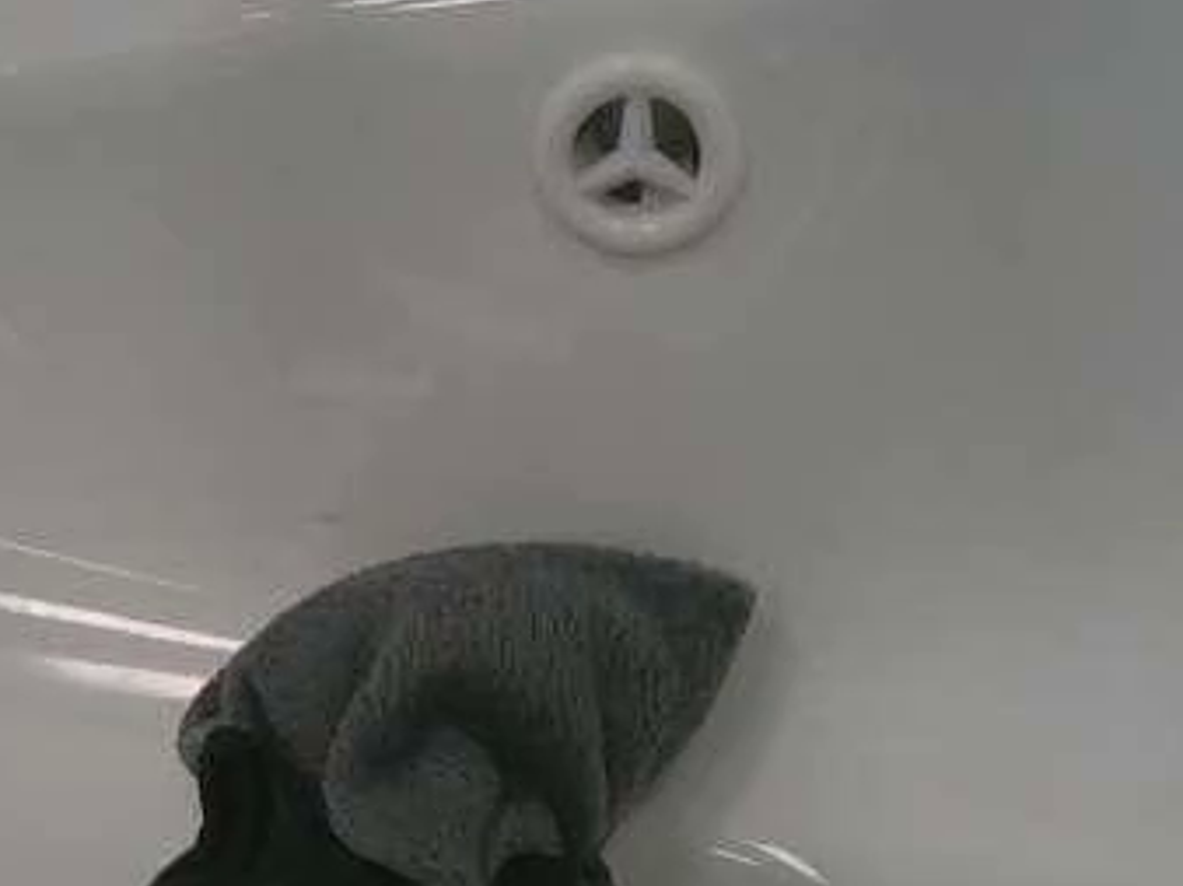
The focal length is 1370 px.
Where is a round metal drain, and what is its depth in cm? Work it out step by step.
Location: (638, 155)
Edge pixels: (537, 155), (740, 155)
Apparent size = 740 − 537 = 203 px
Real size ≈ 2.8 cm
Depth = focal length × real size / apparent size = 1370 × 2.8 / 203 = 18.9 cm
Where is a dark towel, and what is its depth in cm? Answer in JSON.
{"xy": [446, 730], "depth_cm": 17.9}
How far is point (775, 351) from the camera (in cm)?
19.7
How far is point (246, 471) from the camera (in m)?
0.226
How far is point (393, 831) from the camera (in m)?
0.174
